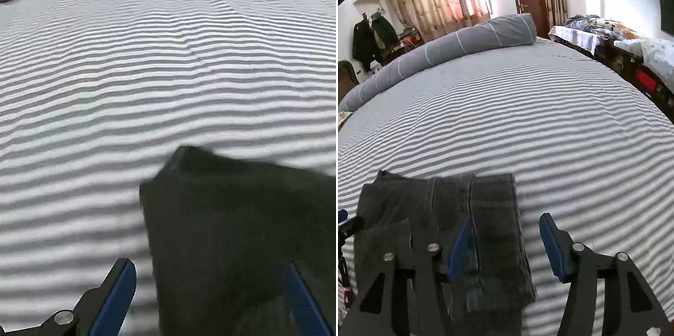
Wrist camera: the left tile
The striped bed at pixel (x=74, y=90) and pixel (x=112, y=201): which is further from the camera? the striped bed at pixel (x=74, y=90)
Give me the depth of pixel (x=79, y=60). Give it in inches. 12.4 inches
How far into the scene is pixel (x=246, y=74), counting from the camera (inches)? 11.1 inches
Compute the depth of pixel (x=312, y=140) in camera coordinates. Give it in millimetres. 219 millimetres
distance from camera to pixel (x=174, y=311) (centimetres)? 13.8 centimetres
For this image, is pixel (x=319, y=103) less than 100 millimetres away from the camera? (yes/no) no
